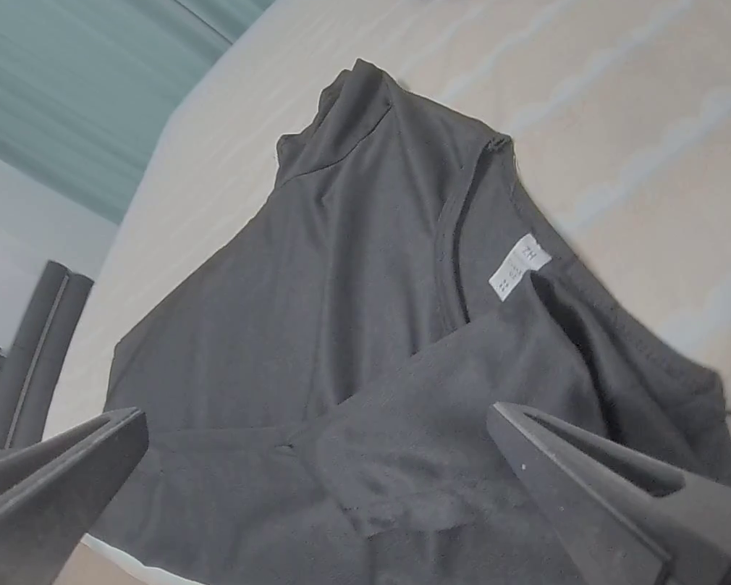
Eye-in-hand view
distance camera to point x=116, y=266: 0.806 metres
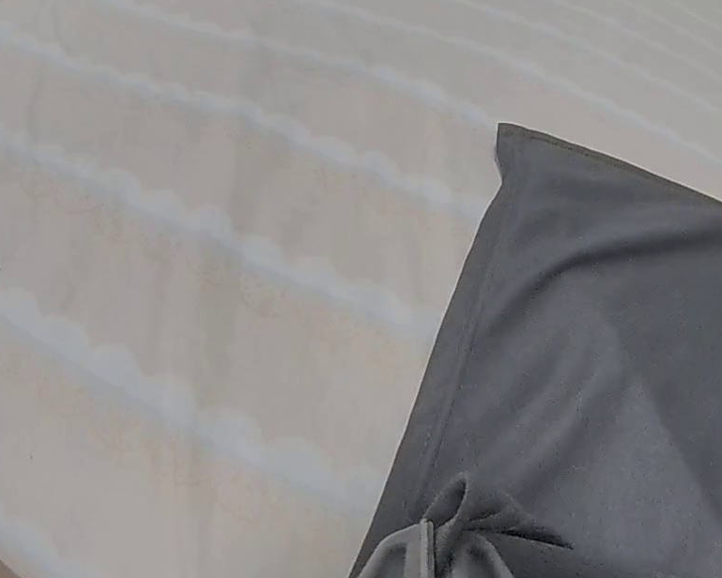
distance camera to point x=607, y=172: 0.267 metres
